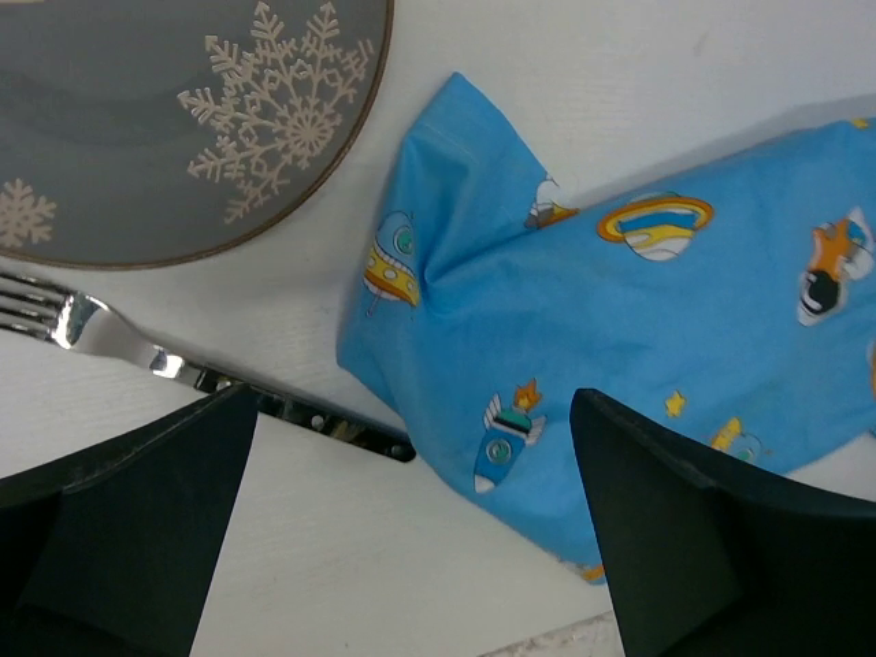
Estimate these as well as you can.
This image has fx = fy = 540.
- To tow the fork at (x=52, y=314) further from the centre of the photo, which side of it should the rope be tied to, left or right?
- Left
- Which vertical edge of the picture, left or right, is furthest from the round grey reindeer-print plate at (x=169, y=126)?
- Right
